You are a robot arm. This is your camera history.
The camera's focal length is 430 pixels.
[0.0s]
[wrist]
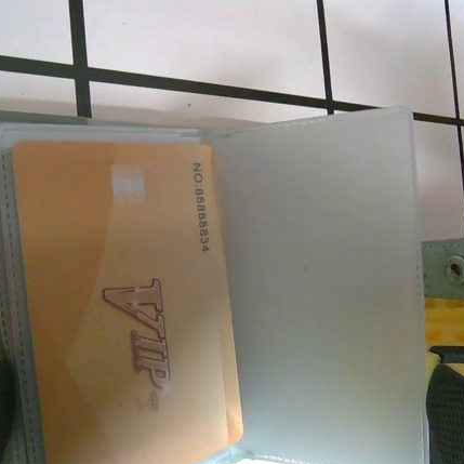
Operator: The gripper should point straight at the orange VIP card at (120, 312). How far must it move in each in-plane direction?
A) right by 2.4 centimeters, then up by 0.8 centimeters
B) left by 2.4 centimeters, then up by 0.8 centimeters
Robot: B)
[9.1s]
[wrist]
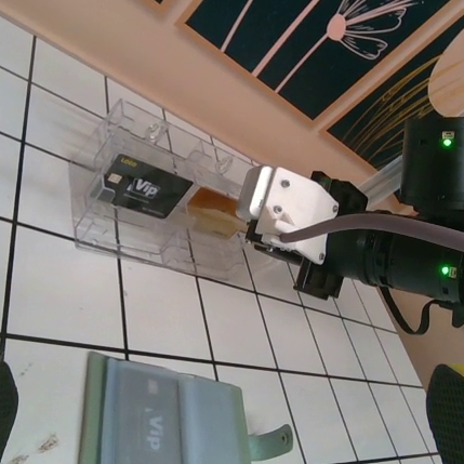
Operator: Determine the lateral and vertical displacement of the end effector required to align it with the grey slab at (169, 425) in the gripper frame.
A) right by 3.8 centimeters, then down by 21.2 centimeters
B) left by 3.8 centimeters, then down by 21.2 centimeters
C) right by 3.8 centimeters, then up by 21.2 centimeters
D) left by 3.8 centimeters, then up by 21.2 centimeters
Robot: B)
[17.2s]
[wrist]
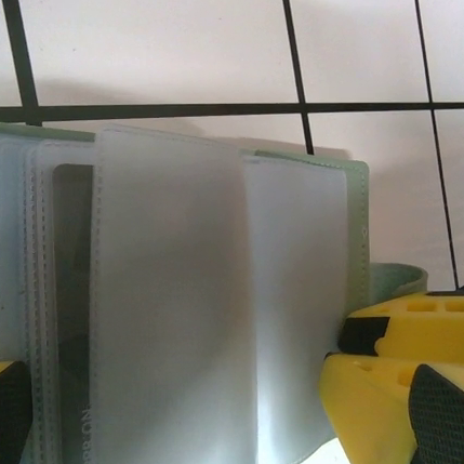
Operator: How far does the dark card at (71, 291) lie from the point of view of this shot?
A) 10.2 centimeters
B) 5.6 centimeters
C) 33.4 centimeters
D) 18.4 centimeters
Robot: A)
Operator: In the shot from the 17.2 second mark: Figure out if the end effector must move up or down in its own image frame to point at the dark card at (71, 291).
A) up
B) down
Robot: A)
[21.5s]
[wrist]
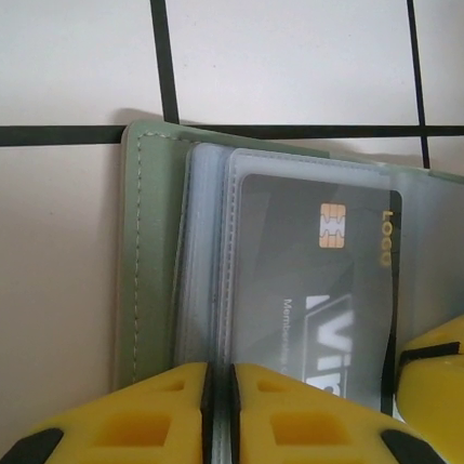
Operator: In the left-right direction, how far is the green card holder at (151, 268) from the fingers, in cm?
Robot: left by 1.5 centimeters
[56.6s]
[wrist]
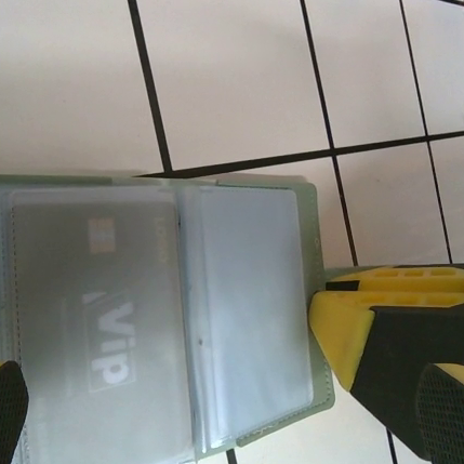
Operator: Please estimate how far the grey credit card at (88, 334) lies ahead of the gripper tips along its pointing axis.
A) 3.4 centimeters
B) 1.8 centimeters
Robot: A)
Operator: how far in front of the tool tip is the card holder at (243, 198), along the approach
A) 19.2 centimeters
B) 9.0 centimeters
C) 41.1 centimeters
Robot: B)
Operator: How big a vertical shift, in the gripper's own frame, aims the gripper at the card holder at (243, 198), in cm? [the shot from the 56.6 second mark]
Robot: up by 0.6 centimeters
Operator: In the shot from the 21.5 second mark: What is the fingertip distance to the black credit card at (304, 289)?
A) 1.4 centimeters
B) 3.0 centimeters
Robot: B)
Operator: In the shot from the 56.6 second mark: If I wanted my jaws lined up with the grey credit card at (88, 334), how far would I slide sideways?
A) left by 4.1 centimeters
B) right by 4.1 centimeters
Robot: A)
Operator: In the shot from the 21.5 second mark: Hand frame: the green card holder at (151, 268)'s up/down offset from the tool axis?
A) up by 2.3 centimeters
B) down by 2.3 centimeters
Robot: A)
